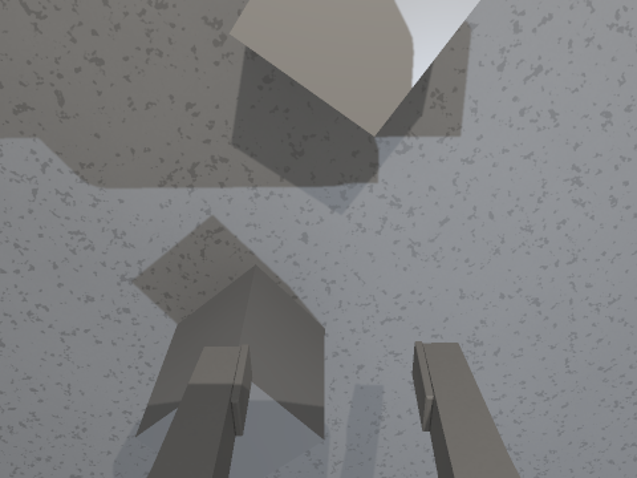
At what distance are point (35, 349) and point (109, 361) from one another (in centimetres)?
2.1

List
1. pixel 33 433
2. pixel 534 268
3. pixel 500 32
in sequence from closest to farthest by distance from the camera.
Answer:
pixel 500 32
pixel 534 268
pixel 33 433

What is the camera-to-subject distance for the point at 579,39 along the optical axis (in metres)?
0.126

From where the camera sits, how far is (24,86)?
0.134 meters

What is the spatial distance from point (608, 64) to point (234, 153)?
9.2 centimetres

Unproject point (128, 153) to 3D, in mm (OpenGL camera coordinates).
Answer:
(-46, 21, -142)

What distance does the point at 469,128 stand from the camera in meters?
0.137

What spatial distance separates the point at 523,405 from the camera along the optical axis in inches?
7.14

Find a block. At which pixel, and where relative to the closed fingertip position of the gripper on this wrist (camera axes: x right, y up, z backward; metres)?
(352, 47), offset (0.003, 0.056, 0.010)

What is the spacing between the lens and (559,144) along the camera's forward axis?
138 millimetres

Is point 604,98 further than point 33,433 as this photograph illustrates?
No

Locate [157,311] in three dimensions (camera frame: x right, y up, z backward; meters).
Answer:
(-0.046, -0.021, -0.164)

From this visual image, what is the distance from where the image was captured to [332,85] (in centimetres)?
10.1

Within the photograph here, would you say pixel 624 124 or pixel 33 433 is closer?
pixel 624 124

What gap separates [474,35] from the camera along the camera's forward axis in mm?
126

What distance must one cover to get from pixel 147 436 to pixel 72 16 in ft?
0.307

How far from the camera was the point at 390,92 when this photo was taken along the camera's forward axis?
0.334ft

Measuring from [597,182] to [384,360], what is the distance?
79mm
